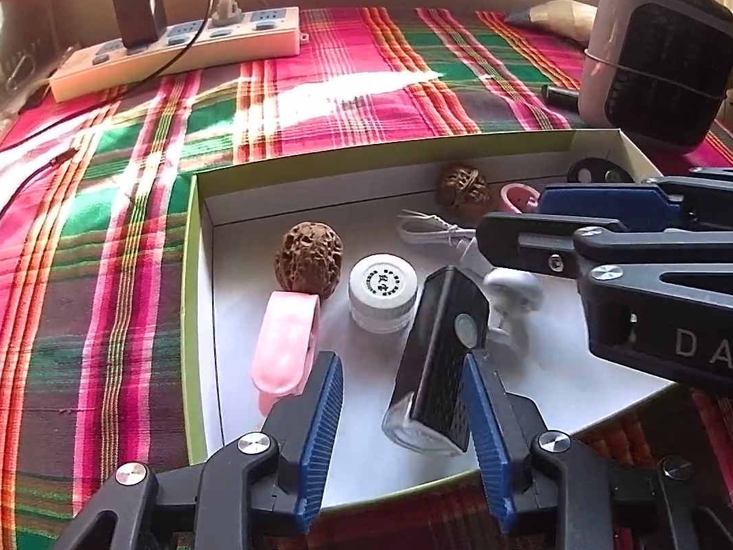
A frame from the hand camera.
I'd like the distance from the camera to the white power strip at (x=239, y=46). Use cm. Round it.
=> about 31 cm
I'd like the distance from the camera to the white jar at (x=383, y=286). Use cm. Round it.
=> about 16 cm
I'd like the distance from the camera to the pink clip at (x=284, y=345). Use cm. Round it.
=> about 13 cm
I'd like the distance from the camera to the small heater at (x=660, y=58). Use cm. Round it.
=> about 22 cm
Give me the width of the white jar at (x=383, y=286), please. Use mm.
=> about 25 mm
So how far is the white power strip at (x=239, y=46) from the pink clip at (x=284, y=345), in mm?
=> about 293 mm
